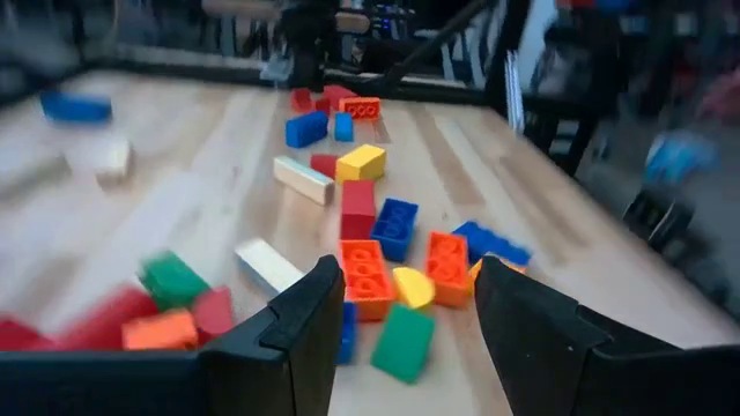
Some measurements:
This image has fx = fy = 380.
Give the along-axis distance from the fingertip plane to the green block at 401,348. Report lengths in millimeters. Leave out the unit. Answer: 79
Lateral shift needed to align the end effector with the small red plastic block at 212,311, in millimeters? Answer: 95 left
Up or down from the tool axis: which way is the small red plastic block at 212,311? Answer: down
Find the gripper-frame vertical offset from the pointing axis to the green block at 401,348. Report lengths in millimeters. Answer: 93 down
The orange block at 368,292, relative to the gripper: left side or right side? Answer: left
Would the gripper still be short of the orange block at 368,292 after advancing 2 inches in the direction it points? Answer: Yep
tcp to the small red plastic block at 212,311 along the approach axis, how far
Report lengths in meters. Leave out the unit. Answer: 0.069
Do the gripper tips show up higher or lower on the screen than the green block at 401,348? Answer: Higher
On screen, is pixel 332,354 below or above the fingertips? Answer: Below
